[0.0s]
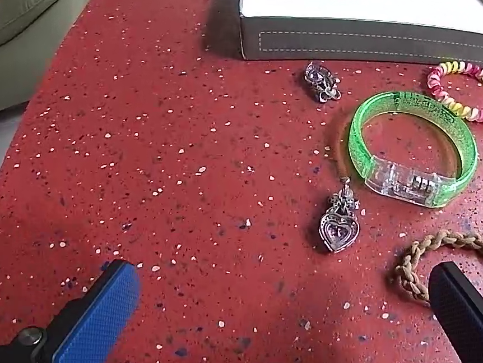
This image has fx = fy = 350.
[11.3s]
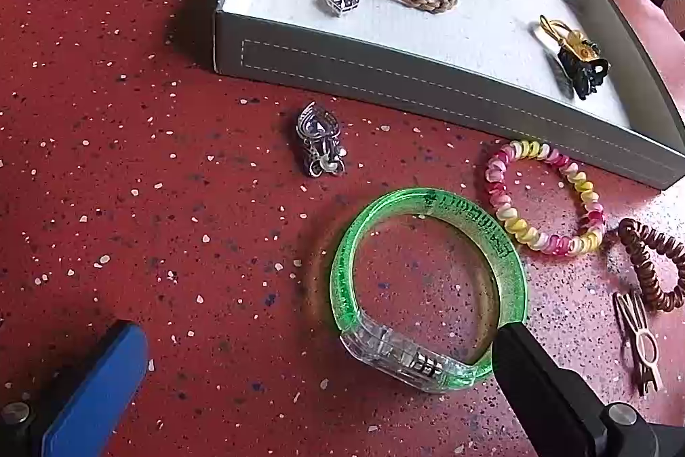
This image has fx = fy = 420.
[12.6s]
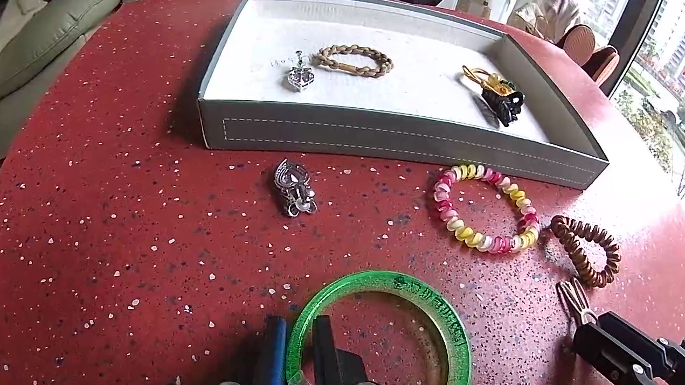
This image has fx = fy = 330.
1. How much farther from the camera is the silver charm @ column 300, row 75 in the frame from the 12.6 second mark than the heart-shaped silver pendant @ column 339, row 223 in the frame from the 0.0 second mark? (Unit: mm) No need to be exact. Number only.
59
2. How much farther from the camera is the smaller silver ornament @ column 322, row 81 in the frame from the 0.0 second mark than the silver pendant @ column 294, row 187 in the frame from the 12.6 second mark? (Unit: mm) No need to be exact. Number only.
52
